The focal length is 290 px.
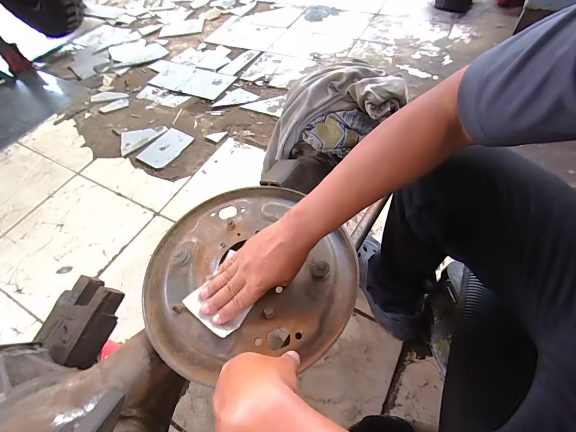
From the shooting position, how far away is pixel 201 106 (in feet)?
4.01

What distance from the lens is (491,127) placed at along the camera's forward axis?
26.3 cm

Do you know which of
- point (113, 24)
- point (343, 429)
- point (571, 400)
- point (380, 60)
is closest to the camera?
point (343, 429)

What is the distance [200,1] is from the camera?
5.721ft

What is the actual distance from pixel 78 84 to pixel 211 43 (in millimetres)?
638

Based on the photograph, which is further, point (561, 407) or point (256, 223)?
point (256, 223)

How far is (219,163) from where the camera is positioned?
1043mm

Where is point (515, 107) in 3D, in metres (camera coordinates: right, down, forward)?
(0.189, -0.090, 0.243)

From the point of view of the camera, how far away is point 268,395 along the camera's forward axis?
0.20 meters

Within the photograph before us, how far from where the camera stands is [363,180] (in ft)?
1.08

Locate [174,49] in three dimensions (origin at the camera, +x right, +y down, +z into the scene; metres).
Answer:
(-0.567, -0.836, 1.471)

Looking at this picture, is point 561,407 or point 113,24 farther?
point 113,24

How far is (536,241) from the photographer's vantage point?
1.199ft

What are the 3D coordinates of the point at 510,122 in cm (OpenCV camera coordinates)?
(19.1, -8.0, 25.1)

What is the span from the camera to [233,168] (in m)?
1.04

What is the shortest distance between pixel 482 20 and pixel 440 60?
0.911 feet

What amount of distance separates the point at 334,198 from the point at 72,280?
32.39 inches

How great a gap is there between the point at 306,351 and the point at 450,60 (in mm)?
1276

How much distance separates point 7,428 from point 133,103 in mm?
1250

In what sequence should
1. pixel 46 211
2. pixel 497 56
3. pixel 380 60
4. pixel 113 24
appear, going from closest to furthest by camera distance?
pixel 497 56 → pixel 46 211 → pixel 380 60 → pixel 113 24

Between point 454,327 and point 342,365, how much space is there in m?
0.27

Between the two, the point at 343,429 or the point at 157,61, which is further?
the point at 157,61

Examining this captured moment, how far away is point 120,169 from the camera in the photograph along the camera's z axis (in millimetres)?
1027
